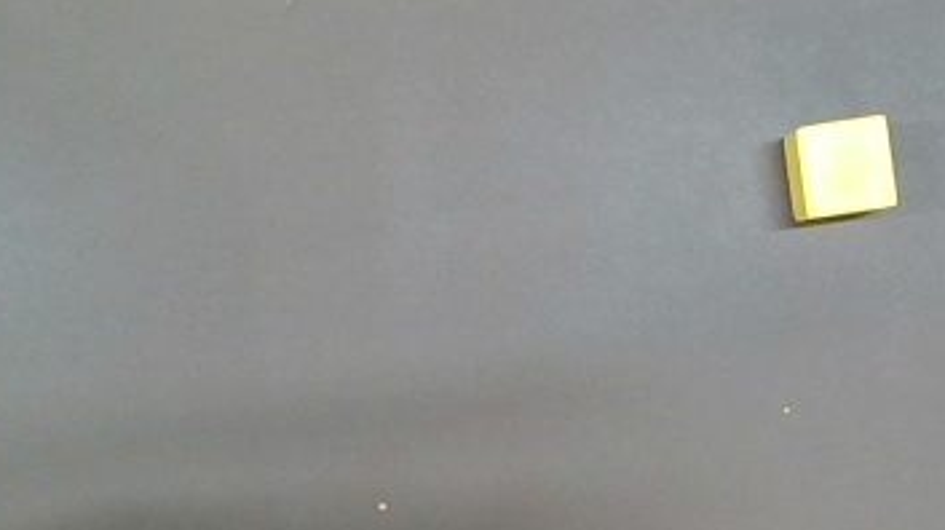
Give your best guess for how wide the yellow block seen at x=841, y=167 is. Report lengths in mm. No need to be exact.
57mm
